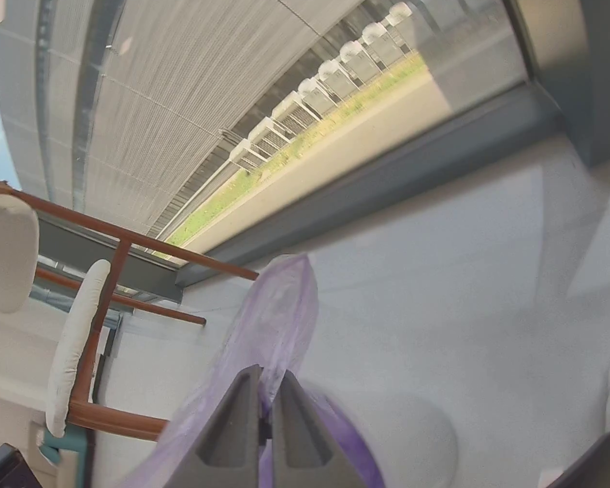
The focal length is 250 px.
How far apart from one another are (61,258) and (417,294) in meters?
1.240

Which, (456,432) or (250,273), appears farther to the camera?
(250,273)

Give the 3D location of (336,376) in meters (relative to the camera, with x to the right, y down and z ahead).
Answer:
(0.064, 0.244, 0.437)

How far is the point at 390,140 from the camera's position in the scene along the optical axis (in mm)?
452

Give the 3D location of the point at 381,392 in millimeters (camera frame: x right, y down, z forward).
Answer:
(130, 239, 371)

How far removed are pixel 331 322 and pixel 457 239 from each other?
27.8 cm

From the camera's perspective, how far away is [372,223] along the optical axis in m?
0.516

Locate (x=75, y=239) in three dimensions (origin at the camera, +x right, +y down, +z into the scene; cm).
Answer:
(-95.9, -1.7, 79.2)

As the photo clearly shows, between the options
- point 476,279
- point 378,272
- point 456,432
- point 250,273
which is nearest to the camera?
point 456,432

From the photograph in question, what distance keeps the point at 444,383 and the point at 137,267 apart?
3.933 ft

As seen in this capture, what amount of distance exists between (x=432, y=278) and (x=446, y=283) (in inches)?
1.02

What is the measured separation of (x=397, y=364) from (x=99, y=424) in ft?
1.535

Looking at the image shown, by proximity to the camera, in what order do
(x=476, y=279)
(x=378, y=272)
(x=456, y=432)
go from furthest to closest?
1. (x=378, y=272)
2. (x=476, y=279)
3. (x=456, y=432)

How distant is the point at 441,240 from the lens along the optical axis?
1.315 feet

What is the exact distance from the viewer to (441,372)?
1.064 ft

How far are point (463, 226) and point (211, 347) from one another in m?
0.797

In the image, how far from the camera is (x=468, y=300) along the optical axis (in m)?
0.337

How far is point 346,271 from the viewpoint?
521 millimetres

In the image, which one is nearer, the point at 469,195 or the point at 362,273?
the point at 469,195

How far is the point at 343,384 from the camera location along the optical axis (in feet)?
1.383

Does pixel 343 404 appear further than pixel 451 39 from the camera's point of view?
Yes

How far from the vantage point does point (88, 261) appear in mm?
831

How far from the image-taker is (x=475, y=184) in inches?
14.99
